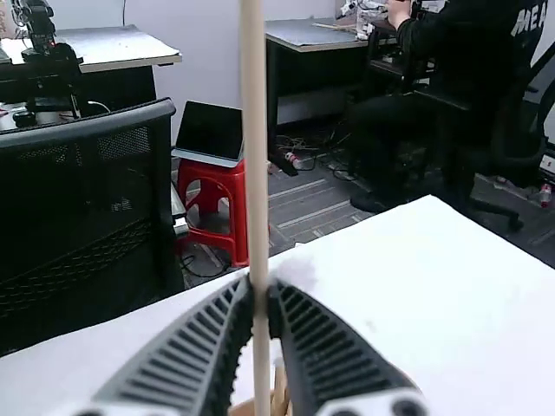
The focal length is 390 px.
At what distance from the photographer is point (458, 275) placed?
1.763 feet

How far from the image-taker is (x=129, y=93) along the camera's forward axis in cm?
159.7

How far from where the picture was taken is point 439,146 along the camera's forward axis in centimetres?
162.1

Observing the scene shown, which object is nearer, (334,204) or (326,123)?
(334,204)

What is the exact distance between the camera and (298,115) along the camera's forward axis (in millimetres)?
2711

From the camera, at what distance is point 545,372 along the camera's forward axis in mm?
424

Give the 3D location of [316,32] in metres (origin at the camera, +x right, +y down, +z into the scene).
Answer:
(0.213, -1.004, 2.230)

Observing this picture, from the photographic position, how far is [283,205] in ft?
6.609

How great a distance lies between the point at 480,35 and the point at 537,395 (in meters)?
1.307

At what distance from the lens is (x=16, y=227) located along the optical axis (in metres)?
0.582

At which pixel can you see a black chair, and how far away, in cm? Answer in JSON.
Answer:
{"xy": [83, 199], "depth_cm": 61.8}

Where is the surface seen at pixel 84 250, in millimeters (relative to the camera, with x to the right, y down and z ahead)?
(-325, 68, 659)

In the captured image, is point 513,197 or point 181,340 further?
point 513,197

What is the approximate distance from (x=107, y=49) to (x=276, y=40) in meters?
0.928

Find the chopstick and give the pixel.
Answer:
[252,130]

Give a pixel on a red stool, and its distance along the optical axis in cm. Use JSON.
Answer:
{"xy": [212, 194], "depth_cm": 173.2}

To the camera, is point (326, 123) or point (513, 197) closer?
point (513, 197)

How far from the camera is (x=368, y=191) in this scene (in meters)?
2.105

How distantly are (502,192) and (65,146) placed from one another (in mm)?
2224

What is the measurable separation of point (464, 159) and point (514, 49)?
0.443 metres
